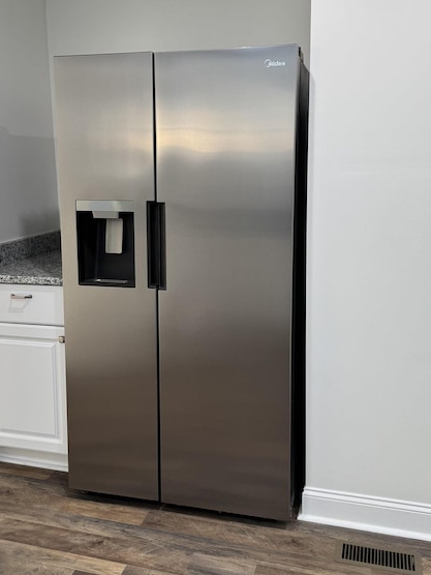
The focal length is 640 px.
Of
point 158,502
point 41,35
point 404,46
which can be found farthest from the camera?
point 41,35

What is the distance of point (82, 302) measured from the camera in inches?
98.9

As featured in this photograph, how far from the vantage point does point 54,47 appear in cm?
331

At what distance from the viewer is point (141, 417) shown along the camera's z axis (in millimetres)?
2536

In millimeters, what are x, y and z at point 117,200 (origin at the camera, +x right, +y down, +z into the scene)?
(-371, -330, 2392)

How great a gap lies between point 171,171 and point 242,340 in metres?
0.67

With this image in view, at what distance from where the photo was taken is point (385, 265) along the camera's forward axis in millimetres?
2315

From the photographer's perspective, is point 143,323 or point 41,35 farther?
point 41,35

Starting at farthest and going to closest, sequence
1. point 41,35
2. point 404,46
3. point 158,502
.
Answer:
point 41,35
point 158,502
point 404,46

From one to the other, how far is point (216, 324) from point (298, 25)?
5.08 feet

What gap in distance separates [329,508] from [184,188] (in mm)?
1336

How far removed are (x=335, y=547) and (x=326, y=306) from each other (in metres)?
0.86

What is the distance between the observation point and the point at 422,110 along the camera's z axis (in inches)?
86.1

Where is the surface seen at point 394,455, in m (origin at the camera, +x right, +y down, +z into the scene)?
(0.66, 0.62, 2.43)

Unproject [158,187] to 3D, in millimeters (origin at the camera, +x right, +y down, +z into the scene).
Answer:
(-210, -367, 2335)

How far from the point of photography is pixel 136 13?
10.4ft

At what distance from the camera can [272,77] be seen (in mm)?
2151

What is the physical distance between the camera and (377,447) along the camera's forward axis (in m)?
2.44

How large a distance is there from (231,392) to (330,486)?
54 centimetres

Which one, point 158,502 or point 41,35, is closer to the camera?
point 158,502

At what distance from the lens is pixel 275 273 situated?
229 centimetres

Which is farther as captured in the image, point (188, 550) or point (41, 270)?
point (41, 270)

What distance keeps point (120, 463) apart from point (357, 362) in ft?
3.36
